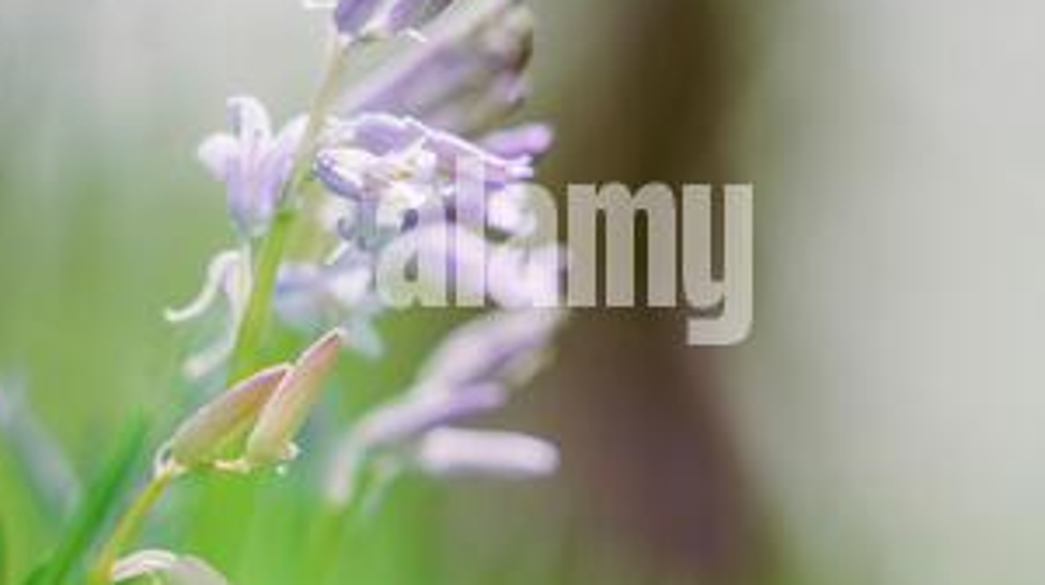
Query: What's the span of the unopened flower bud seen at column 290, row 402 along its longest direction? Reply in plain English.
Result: About 1.5 centimetres.
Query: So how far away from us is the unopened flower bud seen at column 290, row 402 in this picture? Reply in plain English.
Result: Its depth is about 25.5 centimetres.
